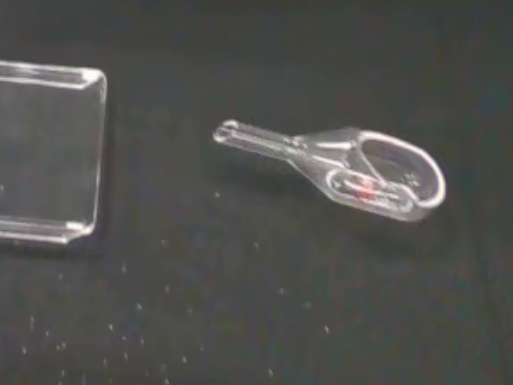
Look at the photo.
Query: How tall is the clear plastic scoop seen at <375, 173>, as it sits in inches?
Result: 0.9
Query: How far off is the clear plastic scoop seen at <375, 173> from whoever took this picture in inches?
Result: 19.1
